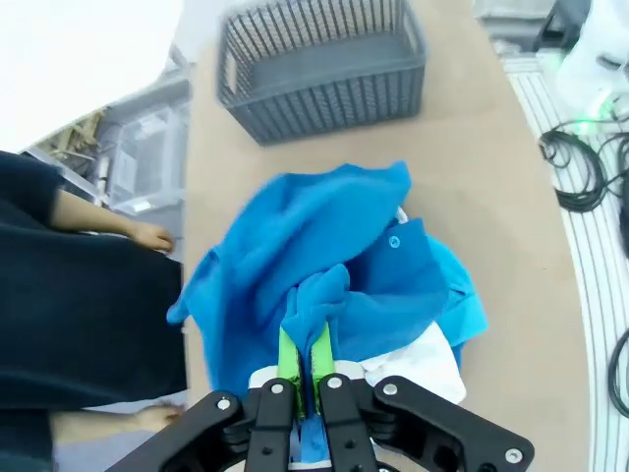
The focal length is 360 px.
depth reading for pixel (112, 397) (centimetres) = 55.4
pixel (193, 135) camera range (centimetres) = 62.8
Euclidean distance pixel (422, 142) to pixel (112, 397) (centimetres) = 71.5
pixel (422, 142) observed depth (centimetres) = 51.9
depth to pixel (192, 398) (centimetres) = 50.0
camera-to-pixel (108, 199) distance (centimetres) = 174.8
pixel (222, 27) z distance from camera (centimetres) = 51.8
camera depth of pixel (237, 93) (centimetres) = 54.0
